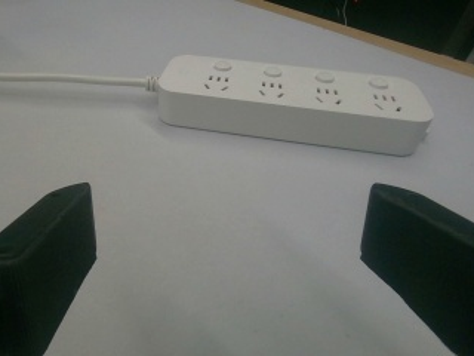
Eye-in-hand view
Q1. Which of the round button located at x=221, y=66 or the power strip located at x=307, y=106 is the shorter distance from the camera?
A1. the power strip

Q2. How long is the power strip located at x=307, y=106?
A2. approx. 19.2 cm

